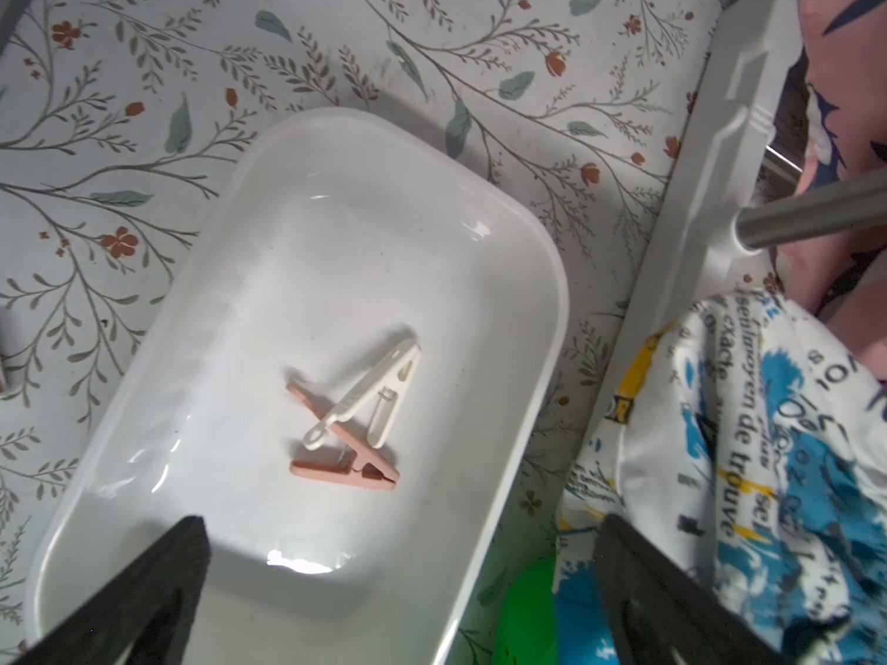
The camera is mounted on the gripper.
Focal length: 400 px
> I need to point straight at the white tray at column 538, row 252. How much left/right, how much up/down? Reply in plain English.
For the TCP to aim directly at the white tray, the required in-plane correction is 68 mm to the right and 25 mm up.
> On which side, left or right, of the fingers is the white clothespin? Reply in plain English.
The white clothespin is positioned to the gripper's left.
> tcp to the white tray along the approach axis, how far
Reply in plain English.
Along the gripper's pointing direction, the white tray lies ahead of the fingertips by 122 mm.
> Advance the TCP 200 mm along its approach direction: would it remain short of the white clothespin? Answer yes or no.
No.
